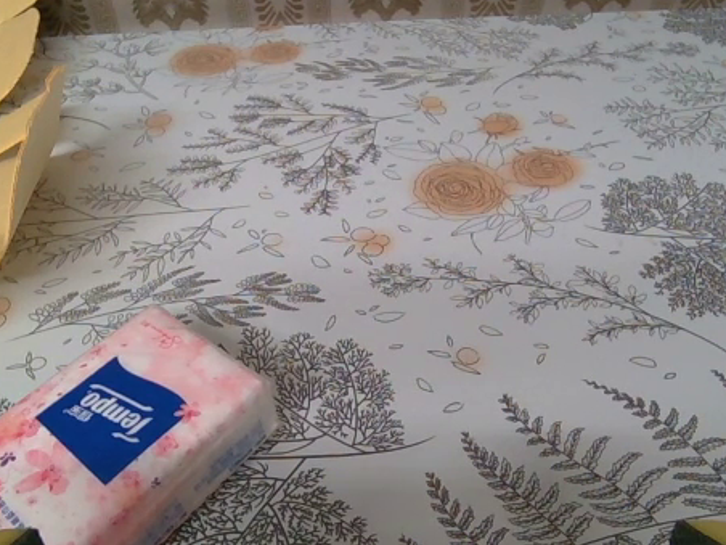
- the spot at [408, 340]-the pink tissue pack at pixel [108, 454] closer to camera: the pink tissue pack at pixel [108, 454]
- the spot at [582, 283]-the spot at [394, 90] closer to camera: the spot at [582, 283]
- the spot at [514, 383]-the spot at [612, 90] closer to camera: the spot at [514, 383]
- depth to the spot at [701, 383]: 8.0 in
- depth to the spot at [0, 230]: 9.2 in
- est. distance the pink tissue pack at pixel [108, 454] to the spot at [0, 230]: 4.8 in
